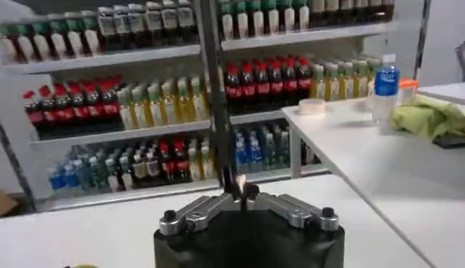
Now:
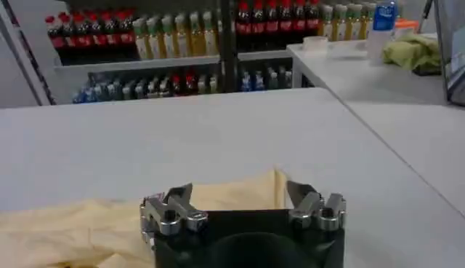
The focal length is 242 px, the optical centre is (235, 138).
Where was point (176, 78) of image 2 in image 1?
[164, 145]
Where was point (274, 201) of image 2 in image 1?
out of view
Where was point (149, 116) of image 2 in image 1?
[116, 238]
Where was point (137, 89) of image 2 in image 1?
[122, 160]
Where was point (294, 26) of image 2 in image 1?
[286, 86]
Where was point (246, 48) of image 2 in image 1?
[238, 110]
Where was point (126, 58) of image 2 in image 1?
[109, 129]
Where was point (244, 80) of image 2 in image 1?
[238, 143]
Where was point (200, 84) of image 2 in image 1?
[190, 150]
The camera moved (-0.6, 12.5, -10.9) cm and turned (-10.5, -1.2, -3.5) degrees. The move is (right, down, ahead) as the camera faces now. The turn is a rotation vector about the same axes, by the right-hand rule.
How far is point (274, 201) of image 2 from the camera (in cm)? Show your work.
Same point in image 1: out of view, so can't triangulate
Depth ≈ 29.5 cm
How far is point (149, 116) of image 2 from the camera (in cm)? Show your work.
Same point in image 1: (116, 238)
Lens distortion: small
With the camera's turn undone = (116, 238) rotated by (10.5, 1.2, 3.5) degrees = (124, 182)
Disparity in y = 182 − 116 = 66 px
Pixels from centre = 182 − 138 = 44 px
Depth = (focal length × move down − pixels from centre × move ahead) ÷ disparity = (242 × 12.5 − 44 × (-10.9)) ÷ 66 = (3025 − (-479.6)) ÷ 66 = 3504.6 ÷ 66 = 53.1 cm
